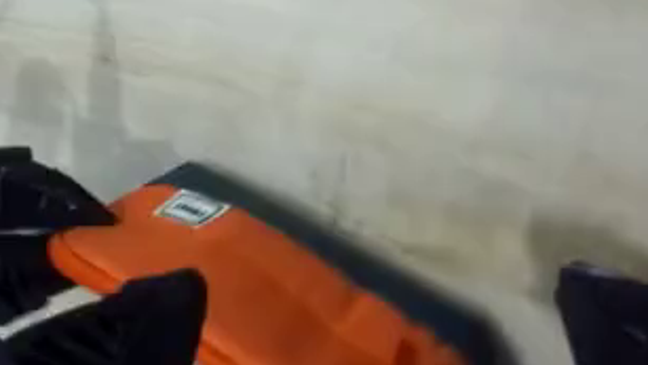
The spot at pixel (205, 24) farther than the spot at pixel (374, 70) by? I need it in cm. 7.1 cm
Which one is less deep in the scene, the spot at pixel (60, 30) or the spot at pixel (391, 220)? The spot at pixel (391, 220)
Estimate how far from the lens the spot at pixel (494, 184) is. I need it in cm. 33.1 cm
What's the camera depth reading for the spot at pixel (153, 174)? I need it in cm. 47.1 cm
